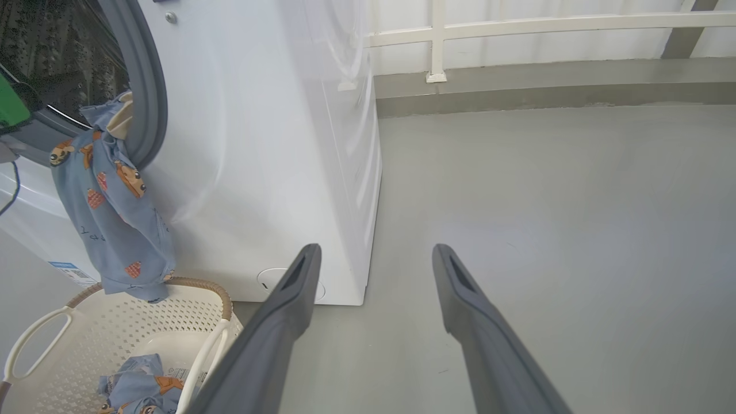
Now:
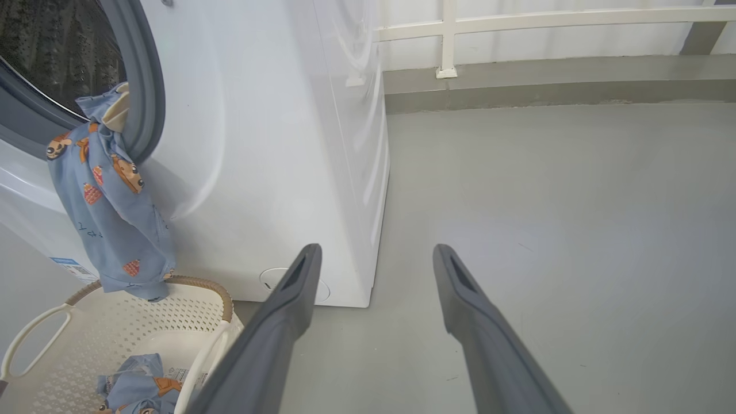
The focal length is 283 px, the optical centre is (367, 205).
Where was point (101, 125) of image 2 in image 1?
[105, 133]
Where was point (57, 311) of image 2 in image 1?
[58, 313]
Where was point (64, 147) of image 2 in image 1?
[67, 154]
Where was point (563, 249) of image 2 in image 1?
[548, 247]
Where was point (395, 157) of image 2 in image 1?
[387, 160]
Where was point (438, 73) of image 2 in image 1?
[428, 78]
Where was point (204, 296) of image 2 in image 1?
[203, 297]
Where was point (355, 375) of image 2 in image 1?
[351, 370]
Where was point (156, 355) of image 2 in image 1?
[156, 356]
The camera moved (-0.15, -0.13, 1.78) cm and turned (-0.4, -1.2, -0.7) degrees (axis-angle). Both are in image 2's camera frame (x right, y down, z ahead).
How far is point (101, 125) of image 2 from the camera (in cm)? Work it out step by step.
Match in image 1: (105, 133)
Lens distortion: too large to triangulate
Depth by eye: about 27.5 cm
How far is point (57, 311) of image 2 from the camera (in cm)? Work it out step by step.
Match in image 1: (58, 313)
Lens distortion: too large to triangulate
Depth by eye: about 37.2 cm
